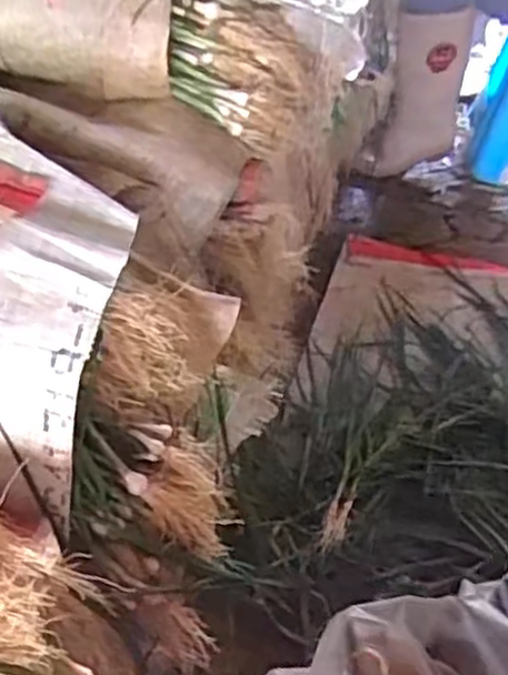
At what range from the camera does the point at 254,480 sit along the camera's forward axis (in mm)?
952

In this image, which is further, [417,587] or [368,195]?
[368,195]

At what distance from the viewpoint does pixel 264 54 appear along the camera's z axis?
0.915m

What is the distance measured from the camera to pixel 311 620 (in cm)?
80.1

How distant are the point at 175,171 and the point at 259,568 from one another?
0.428 meters

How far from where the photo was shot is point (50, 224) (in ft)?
2.235

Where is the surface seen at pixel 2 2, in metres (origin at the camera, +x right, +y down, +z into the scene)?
(-0.268, -0.353, 0.865)

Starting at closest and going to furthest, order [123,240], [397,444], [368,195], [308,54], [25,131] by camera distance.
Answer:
[123,240] → [25,131] → [308,54] → [397,444] → [368,195]

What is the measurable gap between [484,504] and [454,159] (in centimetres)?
102.3

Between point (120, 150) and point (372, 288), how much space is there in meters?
0.652

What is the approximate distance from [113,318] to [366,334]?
0.713 metres

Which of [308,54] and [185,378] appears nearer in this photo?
[185,378]

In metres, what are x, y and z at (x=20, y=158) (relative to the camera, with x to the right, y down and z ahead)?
(-0.212, -0.162, 0.723)

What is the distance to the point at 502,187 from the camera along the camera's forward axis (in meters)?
1.850

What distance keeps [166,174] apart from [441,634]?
628mm

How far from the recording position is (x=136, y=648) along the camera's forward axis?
64.9 cm

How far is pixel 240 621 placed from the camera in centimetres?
85.8

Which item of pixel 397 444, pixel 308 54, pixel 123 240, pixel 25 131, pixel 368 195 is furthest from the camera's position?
pixel 368 195

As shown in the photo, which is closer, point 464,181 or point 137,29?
point 137,29

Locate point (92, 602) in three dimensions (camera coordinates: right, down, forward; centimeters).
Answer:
(-12.4, 20.5, 58.6)

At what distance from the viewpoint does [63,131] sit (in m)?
0.838

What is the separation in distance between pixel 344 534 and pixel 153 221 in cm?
40.9

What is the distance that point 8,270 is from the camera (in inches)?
23.01
